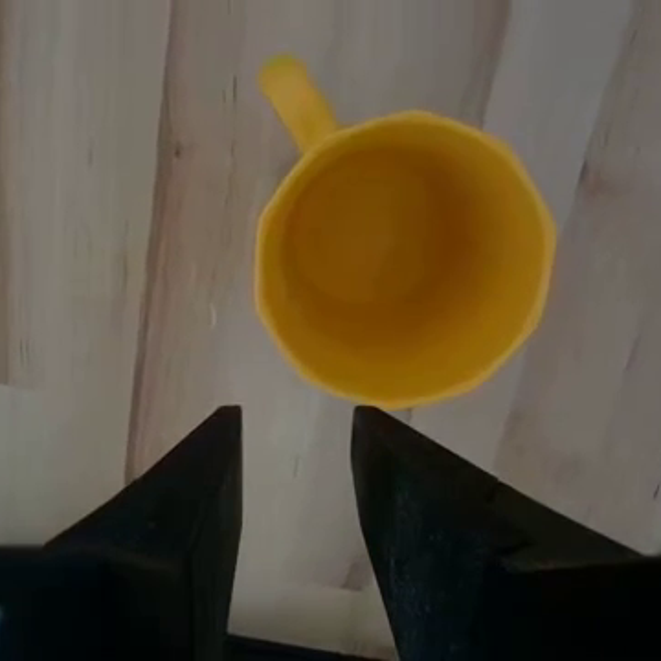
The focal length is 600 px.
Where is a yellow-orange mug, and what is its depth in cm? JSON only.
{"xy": [404, 239], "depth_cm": 26.4}
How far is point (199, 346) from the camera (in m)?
0.290
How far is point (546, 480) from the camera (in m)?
0.298
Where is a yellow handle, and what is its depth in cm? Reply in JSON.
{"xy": [287, 85], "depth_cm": 18.3}
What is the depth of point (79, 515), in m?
0.323
